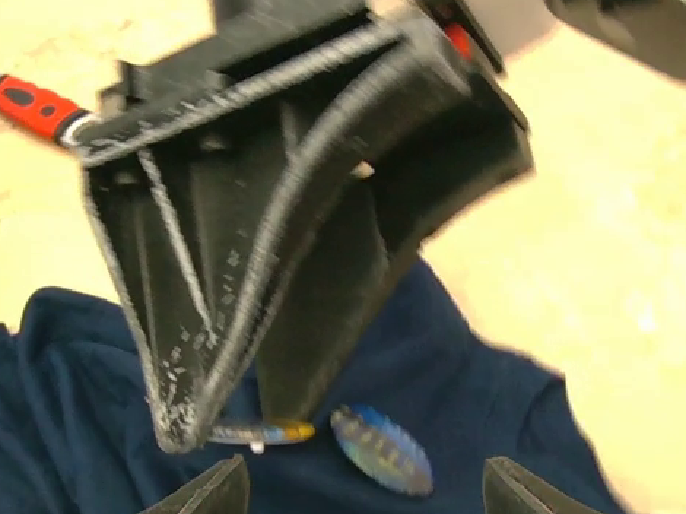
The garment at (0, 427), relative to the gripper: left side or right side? left
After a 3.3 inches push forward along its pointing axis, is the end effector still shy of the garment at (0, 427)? Yes
